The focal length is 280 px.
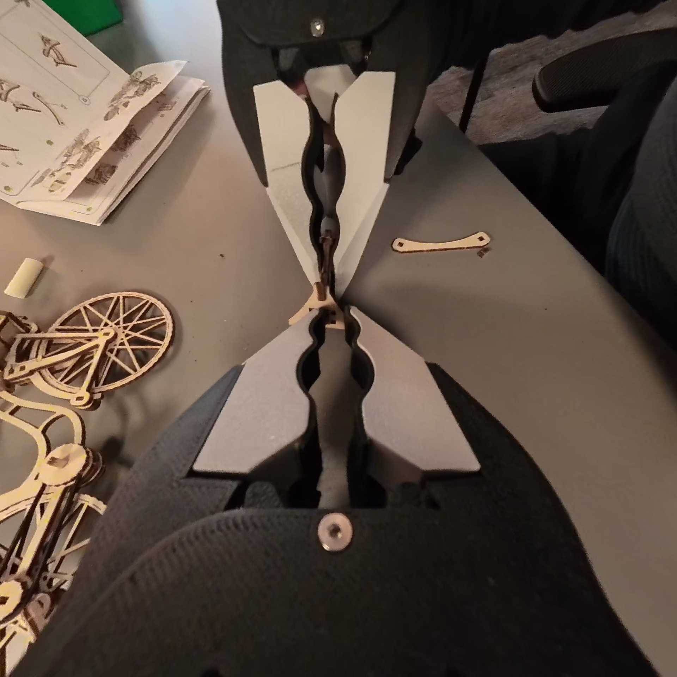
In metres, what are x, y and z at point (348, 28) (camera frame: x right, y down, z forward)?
(0.004, -0.122, 0.111)

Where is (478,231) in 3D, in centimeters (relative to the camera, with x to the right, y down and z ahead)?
(8.6, -6.6, 17.5)

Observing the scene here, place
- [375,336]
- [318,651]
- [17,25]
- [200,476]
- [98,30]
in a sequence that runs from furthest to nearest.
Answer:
[98,30]
[17,25]
[375,336]
[200,476]
[318,651]

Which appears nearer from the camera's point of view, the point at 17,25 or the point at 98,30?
the point at 17,25

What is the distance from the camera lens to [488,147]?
28.3 centimetres

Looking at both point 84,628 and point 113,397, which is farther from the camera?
point 113,397

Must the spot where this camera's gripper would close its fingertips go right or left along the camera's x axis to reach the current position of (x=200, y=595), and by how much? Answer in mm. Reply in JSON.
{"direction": "left", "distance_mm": 21}

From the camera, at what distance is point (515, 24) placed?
192 millimetres

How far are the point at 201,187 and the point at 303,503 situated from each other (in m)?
0.223

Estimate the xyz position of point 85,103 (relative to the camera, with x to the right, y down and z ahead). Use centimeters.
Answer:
(-22.3, -20.7, 25.0)

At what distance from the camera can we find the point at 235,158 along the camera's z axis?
220mm

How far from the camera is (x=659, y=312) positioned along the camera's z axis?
15.9 centimetres

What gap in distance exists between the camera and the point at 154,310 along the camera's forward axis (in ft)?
0.581

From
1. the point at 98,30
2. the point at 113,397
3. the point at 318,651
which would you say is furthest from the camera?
the point at 98,30

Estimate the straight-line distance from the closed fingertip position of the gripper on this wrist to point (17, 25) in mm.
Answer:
352

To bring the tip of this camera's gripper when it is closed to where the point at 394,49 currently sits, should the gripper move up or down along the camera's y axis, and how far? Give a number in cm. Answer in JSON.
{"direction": "up", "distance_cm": 10.0}

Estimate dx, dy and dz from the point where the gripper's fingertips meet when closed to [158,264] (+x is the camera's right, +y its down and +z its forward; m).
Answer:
(-0.121, -0.035, 0.038)

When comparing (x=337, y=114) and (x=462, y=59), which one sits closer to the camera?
(x=337, y=114)

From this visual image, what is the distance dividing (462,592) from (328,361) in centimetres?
11.7

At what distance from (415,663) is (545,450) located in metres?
0.126

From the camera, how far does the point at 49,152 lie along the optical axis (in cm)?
23.5

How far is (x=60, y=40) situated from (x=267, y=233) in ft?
0.878

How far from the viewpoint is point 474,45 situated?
0.640 feet

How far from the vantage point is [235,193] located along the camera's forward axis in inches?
8.15

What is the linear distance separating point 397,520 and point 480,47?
0.964 ft

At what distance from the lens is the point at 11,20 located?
222mm

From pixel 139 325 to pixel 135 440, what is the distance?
0.220 ft
